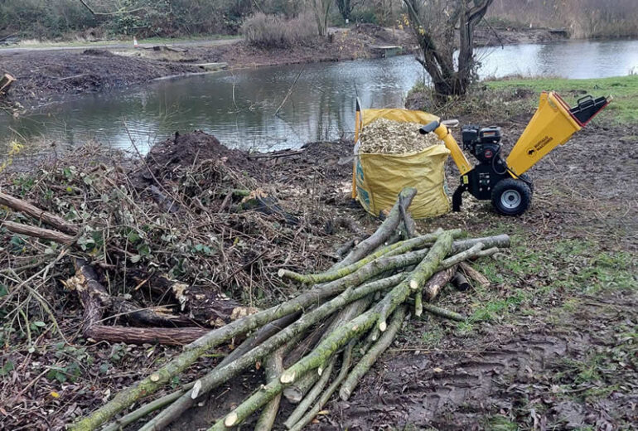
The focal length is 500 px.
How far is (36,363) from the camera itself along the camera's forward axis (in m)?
3.44

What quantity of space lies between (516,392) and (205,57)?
26.1 m

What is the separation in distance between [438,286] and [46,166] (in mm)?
4429

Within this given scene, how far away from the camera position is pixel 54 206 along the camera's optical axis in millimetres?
5004

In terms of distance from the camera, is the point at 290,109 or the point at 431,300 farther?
the point at 290,109

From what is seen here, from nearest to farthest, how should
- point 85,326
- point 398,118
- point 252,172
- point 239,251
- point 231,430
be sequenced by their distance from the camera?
point 231,430
point 85,326
point 239,251
point 398,118
point 252,172

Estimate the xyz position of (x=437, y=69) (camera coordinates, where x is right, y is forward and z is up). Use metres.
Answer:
(2.74, 11.64, 3.37)

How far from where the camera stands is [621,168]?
6.68 metres

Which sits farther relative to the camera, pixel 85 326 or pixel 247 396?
pixel 85 326

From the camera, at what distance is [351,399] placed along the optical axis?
9.92 feet

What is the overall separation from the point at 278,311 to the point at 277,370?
1.26 ft

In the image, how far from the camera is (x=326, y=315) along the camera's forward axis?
136 inches

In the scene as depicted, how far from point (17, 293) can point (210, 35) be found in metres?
31.3

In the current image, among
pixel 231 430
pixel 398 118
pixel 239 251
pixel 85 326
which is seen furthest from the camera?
pixel 398 118

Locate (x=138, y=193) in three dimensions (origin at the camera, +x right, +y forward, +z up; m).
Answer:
(-2.07, 5.79, 0.25)

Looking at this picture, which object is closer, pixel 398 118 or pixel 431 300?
pixel 431 300

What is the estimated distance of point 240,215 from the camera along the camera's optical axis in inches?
199

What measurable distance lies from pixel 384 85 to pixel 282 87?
13.4 ft

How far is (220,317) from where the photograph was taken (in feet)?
12.5

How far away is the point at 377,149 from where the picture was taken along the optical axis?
5.58m

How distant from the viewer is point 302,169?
805cm

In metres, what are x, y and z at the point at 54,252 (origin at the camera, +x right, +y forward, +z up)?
(-2.17, 4.13, -0.30)

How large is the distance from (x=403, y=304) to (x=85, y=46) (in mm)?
26973
